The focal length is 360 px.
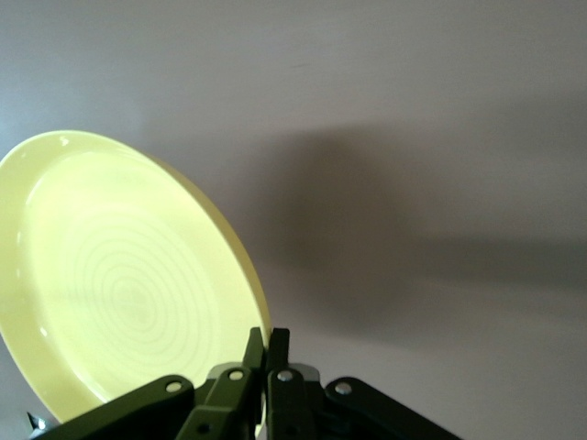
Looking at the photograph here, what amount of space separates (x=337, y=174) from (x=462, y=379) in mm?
198

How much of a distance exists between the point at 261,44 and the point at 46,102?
0.287 m

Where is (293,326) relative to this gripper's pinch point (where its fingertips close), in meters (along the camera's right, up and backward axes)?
(0.008, -0.045, -0.188)

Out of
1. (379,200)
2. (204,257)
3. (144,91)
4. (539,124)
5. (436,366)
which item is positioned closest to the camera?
(204,257)

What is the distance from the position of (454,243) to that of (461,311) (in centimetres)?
5.7

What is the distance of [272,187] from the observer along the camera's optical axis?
0.306 m

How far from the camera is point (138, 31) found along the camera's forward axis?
0.310 m

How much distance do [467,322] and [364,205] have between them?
0.120 metres

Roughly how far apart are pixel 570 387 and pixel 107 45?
478 mm

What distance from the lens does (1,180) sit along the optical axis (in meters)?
0.202

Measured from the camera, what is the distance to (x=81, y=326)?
0.251m

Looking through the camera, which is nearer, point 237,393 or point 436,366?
point 237,393

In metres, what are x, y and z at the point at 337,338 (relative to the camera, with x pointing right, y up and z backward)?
(0.039, -0.110, -0.332)

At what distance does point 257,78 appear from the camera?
278 mm

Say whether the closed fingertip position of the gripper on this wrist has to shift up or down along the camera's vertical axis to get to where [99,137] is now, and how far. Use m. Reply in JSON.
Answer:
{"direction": "up", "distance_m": 0.100}

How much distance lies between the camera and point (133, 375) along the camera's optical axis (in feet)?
0.798

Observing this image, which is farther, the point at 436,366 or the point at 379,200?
the point at 436,366

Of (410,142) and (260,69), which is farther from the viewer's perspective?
(260,69)

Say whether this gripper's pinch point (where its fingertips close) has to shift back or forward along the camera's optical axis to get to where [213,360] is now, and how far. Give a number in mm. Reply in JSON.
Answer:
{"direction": "forward", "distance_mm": 39}

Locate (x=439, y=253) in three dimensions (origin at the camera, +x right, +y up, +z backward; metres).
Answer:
(0.107, -0.024, -0.264)

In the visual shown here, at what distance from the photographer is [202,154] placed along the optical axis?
32.7 cm

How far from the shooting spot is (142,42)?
313 mm

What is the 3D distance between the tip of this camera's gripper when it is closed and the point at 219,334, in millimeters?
45

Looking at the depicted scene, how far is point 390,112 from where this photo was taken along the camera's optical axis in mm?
244

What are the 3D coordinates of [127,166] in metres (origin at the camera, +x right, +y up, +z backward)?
(-0.089, 0.029, -0.186)

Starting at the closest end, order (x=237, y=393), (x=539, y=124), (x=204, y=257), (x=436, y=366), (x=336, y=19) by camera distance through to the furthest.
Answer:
(x=237, y=393)
(x=204, y=257)
(x=539, y=124)
(x=336, y=19)
(x=436, y=366)

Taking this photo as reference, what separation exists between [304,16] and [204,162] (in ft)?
0.501
